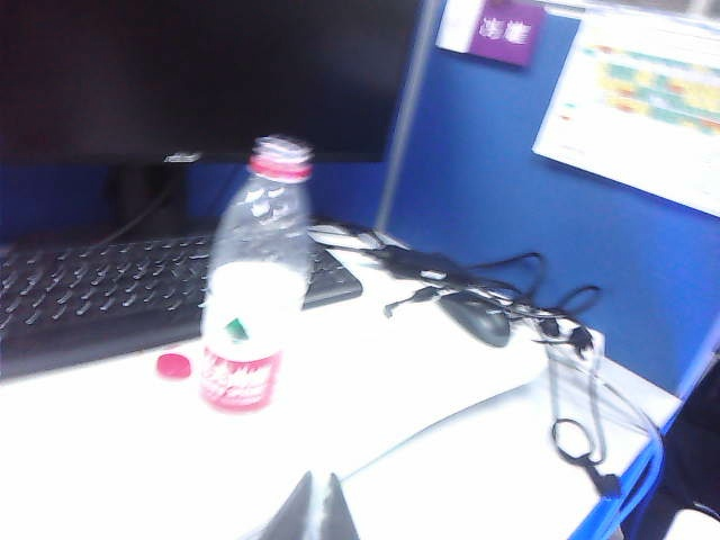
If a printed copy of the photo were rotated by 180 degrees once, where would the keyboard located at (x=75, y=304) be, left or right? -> right
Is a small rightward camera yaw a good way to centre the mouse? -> yes
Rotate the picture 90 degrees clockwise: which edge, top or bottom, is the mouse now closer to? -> bottom
